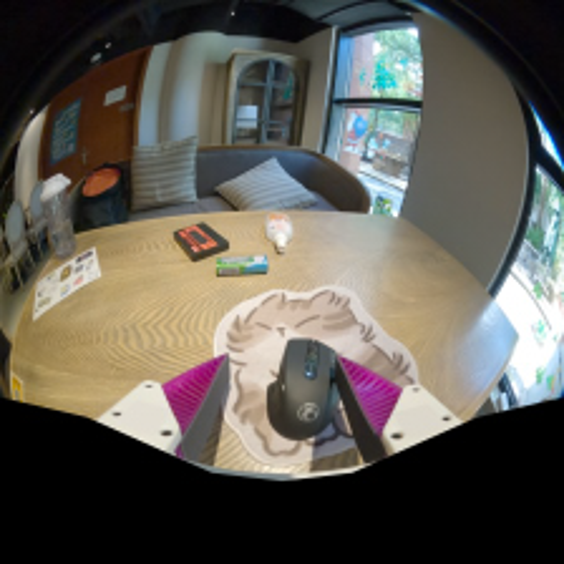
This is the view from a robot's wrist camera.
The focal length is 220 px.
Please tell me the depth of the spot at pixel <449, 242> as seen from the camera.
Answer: 82.2 centimetres.
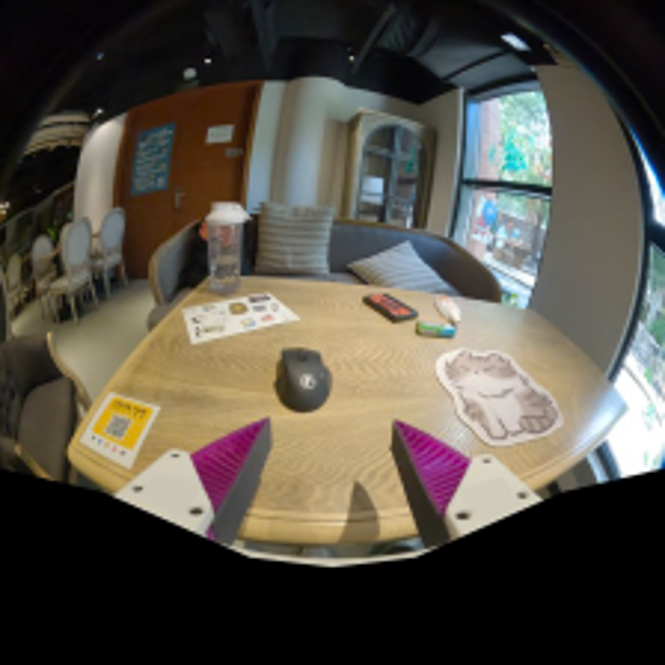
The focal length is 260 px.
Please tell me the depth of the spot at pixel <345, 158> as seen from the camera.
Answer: 226.6 centimetres.
